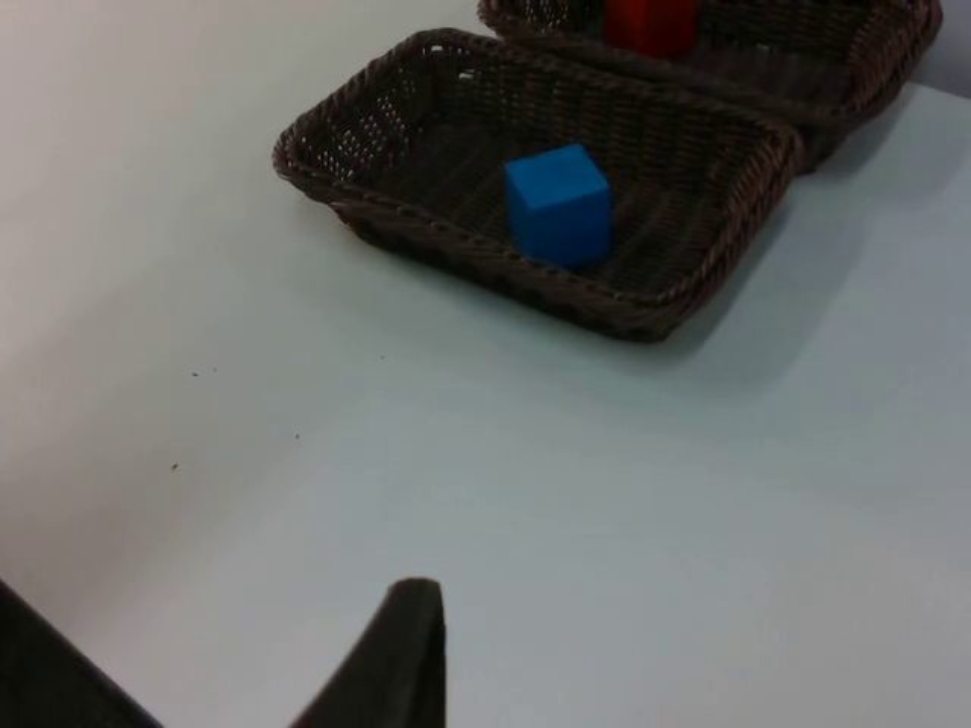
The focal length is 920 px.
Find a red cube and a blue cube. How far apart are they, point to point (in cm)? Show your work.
Red cube: pixel (659, 29), depth ≈ 68.8 cm
Blue cube: pixel (557, 193), depth ≈ 53.2 cm
Offset across the image ≈ 17.6 cm
Depth offset = 68.8 - 53.2 = 15.6 cm
Straight-line distance = sqrt(offset across the image^2 + depth offset^2) = sqrt(17.6^2 + 15.6^2) = 23.5 cm
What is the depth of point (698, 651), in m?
0.412
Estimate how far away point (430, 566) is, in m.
0.447
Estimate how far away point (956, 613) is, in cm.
41.9
